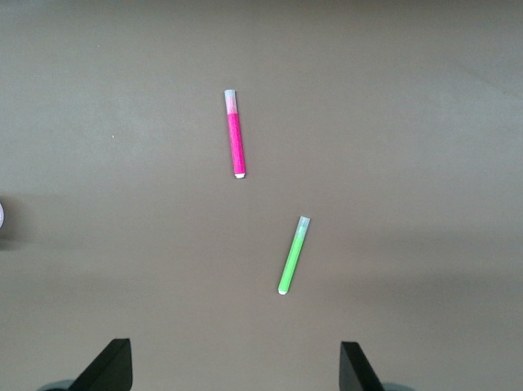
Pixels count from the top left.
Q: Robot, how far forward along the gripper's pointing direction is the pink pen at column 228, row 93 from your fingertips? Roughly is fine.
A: 40 cm
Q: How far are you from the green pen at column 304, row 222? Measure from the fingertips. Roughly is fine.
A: 41 cm
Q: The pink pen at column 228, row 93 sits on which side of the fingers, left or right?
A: Left
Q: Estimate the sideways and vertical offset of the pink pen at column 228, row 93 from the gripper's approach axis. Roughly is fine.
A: 4 cm to the left, 21 cm up
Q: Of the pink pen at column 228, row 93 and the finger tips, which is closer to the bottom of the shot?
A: The finger tips
